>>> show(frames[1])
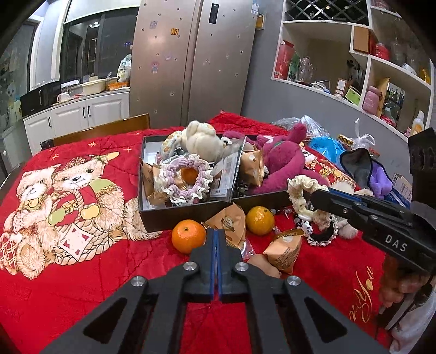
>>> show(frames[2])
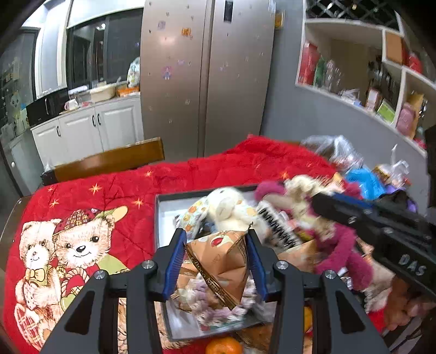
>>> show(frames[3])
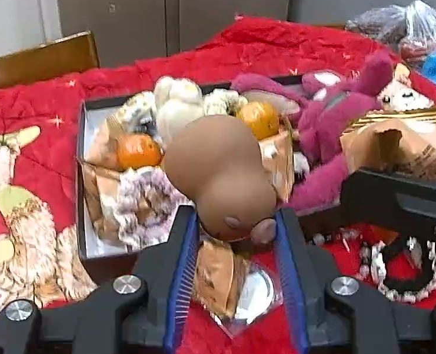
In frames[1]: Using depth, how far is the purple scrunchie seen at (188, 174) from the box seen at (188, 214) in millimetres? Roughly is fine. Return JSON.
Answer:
{"answer_mm": 65}
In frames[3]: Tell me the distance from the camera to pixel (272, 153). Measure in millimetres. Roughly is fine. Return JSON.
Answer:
{"answer_mm": 283}
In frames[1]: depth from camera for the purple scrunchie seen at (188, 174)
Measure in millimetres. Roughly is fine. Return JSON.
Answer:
{"answer_mm": 235}
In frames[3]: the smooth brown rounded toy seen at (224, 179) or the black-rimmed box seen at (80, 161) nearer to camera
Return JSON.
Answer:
{"answer": "smooth brown rounded toy"}
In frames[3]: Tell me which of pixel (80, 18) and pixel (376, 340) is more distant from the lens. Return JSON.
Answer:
{"answer": "pixel (80, 18)"}
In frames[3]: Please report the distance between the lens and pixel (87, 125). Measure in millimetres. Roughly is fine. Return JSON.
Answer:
{"answer_mm": 384}
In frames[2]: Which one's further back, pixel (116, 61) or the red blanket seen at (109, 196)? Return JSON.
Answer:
{"answer": "pixel (116, 61)"}
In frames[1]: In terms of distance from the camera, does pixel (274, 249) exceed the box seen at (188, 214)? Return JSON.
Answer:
{"answer": false}
